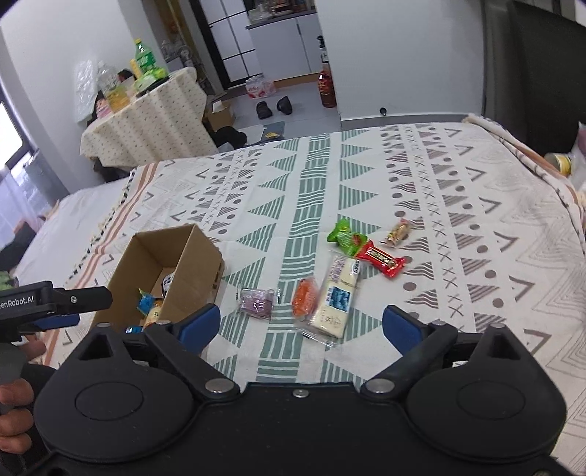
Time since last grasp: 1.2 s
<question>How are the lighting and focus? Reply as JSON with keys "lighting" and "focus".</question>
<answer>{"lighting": "bright", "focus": "mostly sharp"}</answer>
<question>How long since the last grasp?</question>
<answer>The last grasp was 1.2 s ago.</answer>
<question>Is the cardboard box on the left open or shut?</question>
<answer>Open</answer>
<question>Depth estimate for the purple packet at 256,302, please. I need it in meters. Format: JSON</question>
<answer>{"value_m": 0.358}</answer>
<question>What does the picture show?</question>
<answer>A black two-jawed gripper faces a patterned cloth with several small wrapped snacks and a cardboard box on it, with a room behind.</answer>
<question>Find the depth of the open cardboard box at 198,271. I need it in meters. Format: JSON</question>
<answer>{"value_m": 0.360}</answer>
